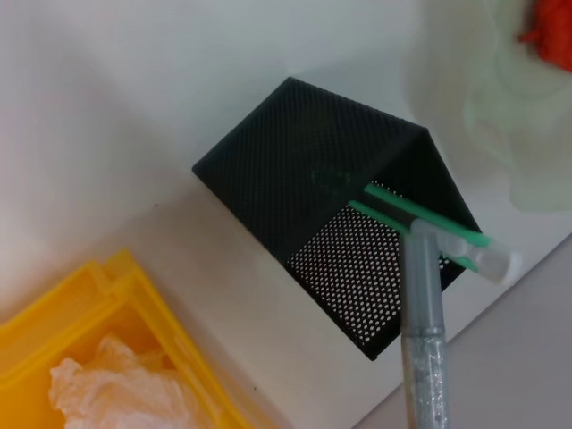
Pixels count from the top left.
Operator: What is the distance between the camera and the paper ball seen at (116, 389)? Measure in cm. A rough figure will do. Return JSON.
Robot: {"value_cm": 26}
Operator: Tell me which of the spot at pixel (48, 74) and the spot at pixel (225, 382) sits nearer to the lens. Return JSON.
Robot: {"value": "spot at pixel (48, 74)"}
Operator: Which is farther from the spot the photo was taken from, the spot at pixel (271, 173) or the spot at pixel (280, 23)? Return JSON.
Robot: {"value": "spot at pixel (280, 23)"}
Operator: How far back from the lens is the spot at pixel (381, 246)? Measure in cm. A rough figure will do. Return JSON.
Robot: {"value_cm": 26}
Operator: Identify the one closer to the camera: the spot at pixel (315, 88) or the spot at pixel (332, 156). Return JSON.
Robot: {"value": "spot at pixel (332, 156)"}
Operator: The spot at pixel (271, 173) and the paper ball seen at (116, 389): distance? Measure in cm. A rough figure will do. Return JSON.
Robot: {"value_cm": 13}
